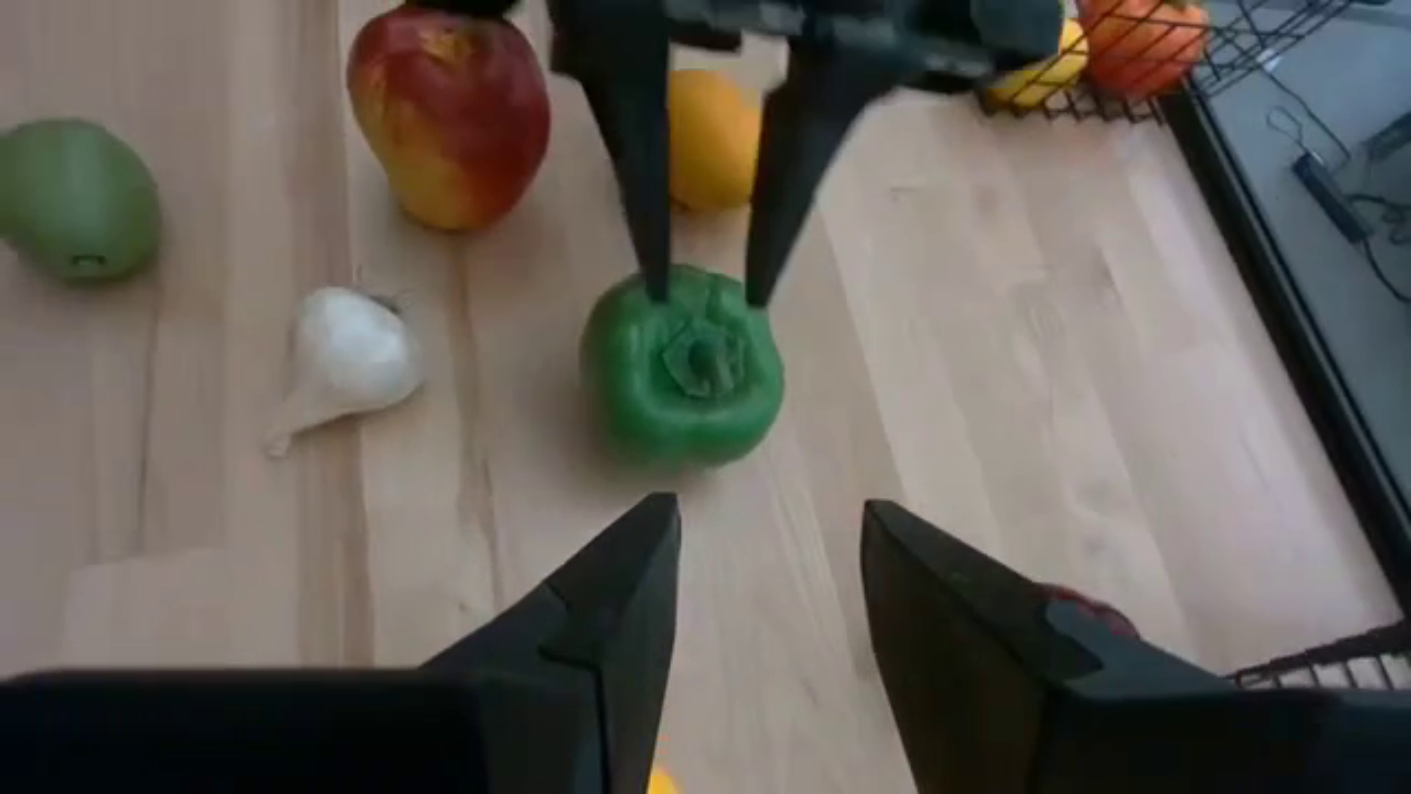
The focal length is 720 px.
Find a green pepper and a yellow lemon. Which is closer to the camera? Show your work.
Green pepper: at (684, 367), depth ≈ 25.2 cm
Yellow lemon: at (713, 111), depth ≈ 32.4 cm
Depths: 25.2 < 32.4
Closer: green pepper
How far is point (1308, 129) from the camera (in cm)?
210.1
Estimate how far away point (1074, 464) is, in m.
0.377
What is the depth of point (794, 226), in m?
0.207
